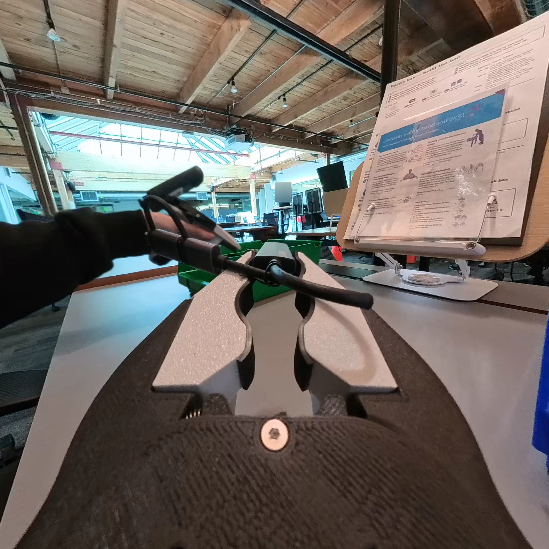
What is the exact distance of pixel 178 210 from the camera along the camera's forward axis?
415mm

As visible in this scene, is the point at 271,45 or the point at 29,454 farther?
the point at 271,45

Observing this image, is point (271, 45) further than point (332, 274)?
Yes

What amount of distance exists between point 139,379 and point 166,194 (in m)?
0.43

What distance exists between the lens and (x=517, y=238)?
1.071 ft

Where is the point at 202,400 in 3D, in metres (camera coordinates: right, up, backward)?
(-0.020, -0.035, -0.064)

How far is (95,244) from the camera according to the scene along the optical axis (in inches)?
13.94

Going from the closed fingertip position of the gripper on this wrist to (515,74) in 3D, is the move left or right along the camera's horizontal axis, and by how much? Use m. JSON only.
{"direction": "right", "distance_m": 0.412}

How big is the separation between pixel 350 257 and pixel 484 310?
4414mm

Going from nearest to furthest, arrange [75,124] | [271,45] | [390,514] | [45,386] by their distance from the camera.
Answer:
1. [390,514]
2. [45,386]
3. [271,45]
4. [75,124]

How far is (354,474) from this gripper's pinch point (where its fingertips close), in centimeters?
12.2

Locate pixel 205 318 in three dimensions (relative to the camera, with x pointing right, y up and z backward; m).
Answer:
(-0.025, -0.016, -0.084)

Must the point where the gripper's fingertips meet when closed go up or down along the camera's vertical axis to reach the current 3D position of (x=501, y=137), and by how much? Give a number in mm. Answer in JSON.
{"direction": "up", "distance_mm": 209}

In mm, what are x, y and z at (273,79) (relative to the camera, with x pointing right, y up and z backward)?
(-18, 3593, -4241)

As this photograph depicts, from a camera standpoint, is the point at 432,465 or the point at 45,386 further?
the point at 45,386

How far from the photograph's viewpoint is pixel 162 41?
10.862ft

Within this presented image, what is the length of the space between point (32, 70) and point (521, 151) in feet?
17.22

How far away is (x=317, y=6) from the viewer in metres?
2.90

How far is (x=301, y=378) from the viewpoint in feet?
0.25

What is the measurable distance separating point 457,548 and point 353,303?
0.06 meters

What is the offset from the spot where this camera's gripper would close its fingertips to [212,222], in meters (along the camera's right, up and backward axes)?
(-0.115, 0.080, -0.271)

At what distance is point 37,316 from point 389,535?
3624 mm

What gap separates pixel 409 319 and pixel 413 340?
6.7 cm

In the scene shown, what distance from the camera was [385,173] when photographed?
1.671 feet

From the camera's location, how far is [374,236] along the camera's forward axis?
0.48 meters

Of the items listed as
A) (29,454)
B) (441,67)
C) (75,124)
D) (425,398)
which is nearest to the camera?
(425,398)

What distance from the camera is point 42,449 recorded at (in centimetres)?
18.1
